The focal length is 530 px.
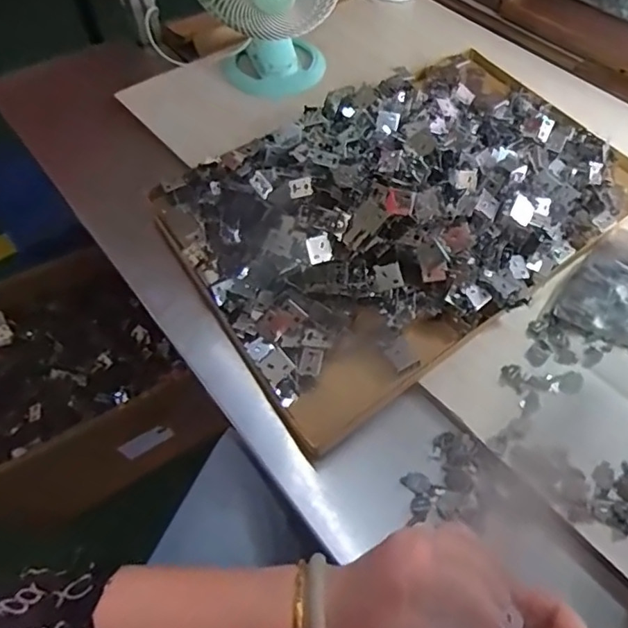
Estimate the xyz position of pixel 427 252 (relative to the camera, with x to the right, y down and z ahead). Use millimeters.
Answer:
(131, -70, 587)

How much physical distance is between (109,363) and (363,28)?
919mm

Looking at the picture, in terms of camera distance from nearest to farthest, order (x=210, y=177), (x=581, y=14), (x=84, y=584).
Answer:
(x=84, y=584) → (x=210, y=177) → (x=581, y=14)

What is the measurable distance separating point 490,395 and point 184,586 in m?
0.35

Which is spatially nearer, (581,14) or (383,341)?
(383,341)

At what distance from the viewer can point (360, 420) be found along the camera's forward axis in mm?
608

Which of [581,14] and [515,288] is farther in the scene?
[581,14]

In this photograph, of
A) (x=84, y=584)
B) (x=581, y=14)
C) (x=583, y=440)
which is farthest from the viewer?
(x=581, y=14)

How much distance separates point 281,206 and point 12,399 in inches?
35.75

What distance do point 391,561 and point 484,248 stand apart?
356mm

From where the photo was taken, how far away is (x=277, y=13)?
29.02 inches

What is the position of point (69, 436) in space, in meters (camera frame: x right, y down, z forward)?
(-0.435, 0.212, 1.083)

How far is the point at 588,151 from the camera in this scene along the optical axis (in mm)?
717

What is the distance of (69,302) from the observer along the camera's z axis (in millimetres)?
1400

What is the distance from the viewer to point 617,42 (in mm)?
982

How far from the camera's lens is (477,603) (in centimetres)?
39.5

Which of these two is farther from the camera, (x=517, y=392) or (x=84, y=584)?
(x=517, y=392)

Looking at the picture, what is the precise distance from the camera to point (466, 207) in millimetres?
607

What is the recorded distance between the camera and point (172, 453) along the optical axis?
1340 mm

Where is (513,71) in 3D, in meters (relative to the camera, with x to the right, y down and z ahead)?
(0.401, -0.489, 0.966)

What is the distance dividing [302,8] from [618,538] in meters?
0.78

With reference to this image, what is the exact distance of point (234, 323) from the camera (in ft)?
2.09

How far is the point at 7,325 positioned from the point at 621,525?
47.27 inches
